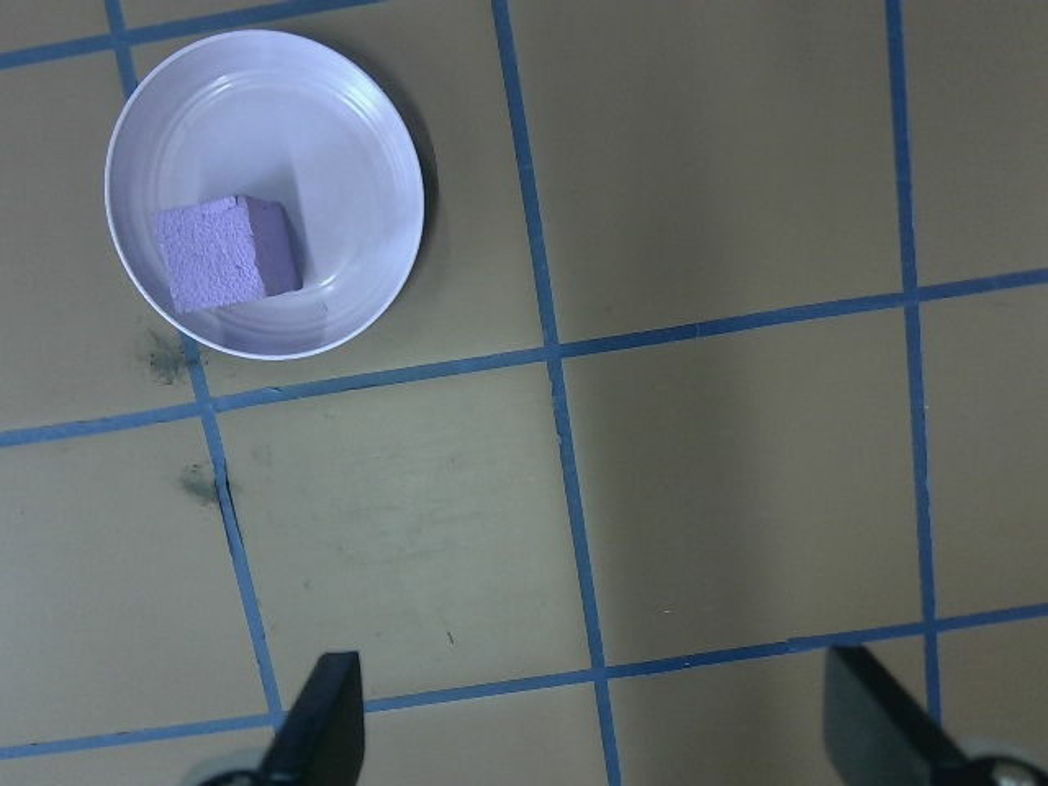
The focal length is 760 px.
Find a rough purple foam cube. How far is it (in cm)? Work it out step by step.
Pixel: (223, 246)
Opposite edges: (166, 264), (287, 238)
Size in pixels = √((287 − 166)² + (264 − 238)²) = 124 px
Physical size ≈ 7.2 cm
Distance = focal length × physical size ÷ size in pixels = 760 × 7.2 ÷ 124 = 44.1 cm
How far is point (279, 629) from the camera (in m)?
0.548
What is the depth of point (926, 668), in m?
0.551
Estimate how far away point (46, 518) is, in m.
0.534
